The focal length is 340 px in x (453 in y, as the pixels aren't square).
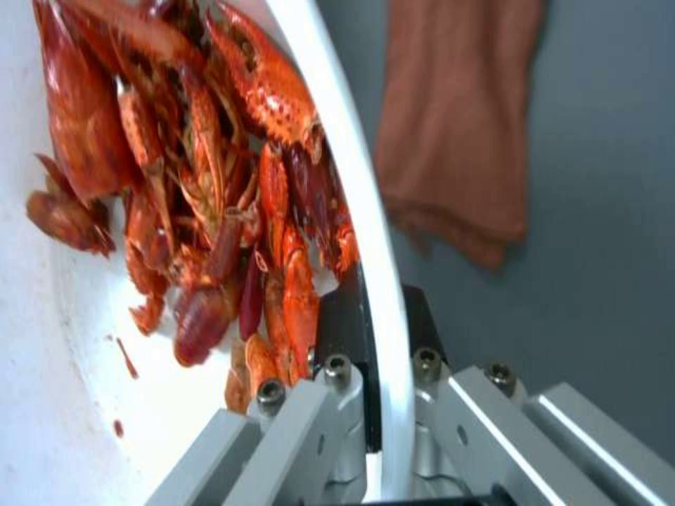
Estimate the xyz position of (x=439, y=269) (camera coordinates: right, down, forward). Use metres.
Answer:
(0.101, 0.014, 0.342)

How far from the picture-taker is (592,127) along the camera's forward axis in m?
0.239

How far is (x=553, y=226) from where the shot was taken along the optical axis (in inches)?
10.56

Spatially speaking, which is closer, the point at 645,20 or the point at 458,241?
the point at 645,20

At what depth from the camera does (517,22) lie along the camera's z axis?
251 millimetres

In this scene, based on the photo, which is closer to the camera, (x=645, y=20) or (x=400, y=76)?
(x=645, y=20)

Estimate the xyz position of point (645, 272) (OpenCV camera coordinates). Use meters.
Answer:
(0.213, 0.011, 0.236)

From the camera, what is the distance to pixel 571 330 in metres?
0.275

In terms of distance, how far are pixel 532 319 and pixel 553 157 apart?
104mm

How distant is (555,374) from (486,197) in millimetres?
132

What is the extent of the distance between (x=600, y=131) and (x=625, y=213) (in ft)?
0.152

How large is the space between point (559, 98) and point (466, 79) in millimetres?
66

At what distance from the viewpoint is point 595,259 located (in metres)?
0.254

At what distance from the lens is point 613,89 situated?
0.743 ft

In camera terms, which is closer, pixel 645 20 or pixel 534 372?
pixel 645 20

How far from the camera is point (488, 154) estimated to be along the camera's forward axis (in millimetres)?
266

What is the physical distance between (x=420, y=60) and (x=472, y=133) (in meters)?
0.067

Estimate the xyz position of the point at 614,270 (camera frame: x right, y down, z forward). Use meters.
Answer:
(0.201, 0.011, 0.248)

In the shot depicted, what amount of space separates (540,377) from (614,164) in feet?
0.475

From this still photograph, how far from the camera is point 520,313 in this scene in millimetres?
300

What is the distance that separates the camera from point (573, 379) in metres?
0.281
